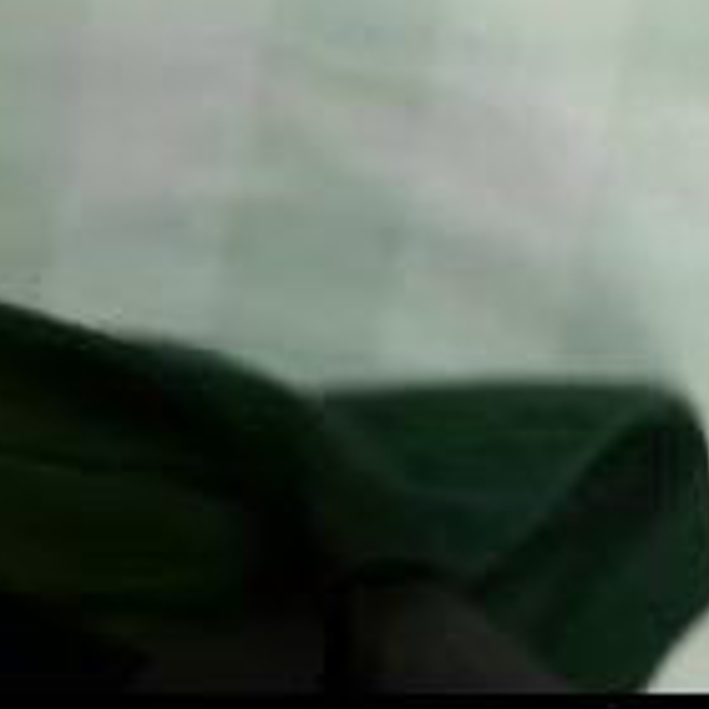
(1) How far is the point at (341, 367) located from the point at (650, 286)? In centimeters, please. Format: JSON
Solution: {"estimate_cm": 7.2}
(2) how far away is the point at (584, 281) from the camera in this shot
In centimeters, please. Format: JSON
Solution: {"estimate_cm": 26.2}
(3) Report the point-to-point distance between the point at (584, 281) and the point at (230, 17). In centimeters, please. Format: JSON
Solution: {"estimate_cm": 9.9}
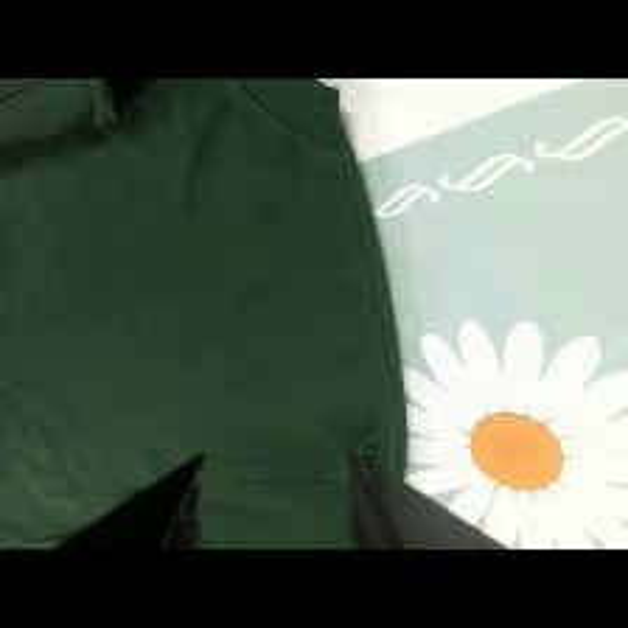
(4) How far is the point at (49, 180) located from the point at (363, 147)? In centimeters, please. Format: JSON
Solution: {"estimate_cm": 17.8}
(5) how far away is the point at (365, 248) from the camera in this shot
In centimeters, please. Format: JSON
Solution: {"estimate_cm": 26.5}
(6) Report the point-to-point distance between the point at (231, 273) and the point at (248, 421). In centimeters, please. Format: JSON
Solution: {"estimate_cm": 8.7}
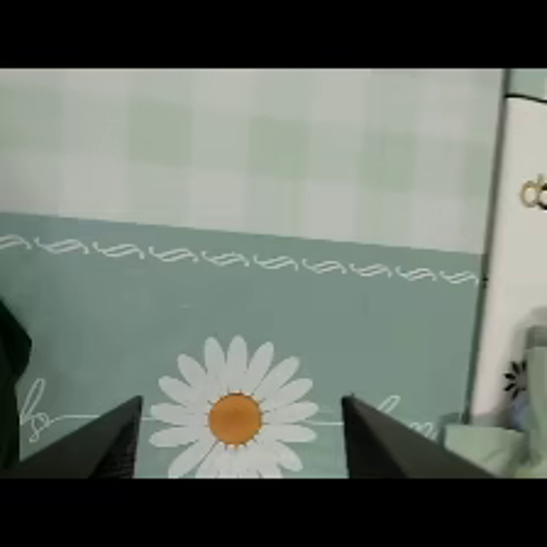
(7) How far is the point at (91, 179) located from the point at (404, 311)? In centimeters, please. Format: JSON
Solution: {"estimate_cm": 24.0}
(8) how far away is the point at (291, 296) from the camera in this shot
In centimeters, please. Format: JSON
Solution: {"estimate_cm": 39.5}
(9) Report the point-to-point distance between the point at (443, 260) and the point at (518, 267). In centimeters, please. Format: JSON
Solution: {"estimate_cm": 6.0}
